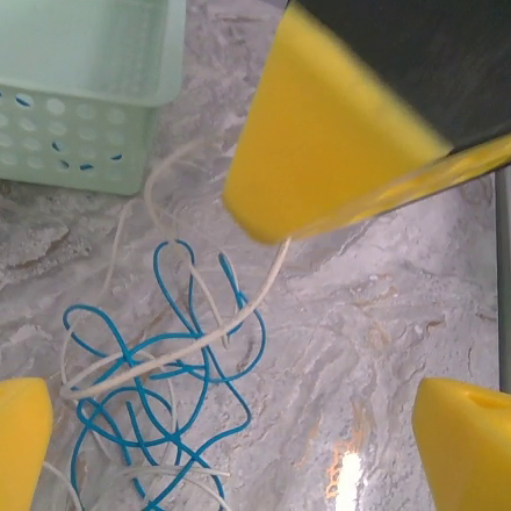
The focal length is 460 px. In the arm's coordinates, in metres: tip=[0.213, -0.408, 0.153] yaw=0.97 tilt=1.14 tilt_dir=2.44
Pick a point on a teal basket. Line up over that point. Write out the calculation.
Teal basket: at (14, 66)
Where the gripper would land: (165, 505)
Error right in the image ~ -0.137 m
Error up in the image ~ 0.273 m
Image right, in the arm's axes = (cos(yaw), sin(yaw)) = (cos(0.97), sin(0.97)) = (0.565, 0.825)
Image up, in the arm's axes = (-sin(yaw), cos(yaw)) = (-0.825, 0.565)
Move = error right * image right + error up * image up = -0.137 * (0.565, 0.825) + 0.273 * (-0.825, 0.565) = (-0.303, 0.041) m
New position = tip + move = (0.213, -0.408) + (-0.303, 0.041) = (-0.090, -0.367) m
Length of the move = sqrt((-0.303)**2 + 0.041**2) = 0.306 m
Lined up to begin with (within 0.02 m)? 0.306 >= 0.02, so no
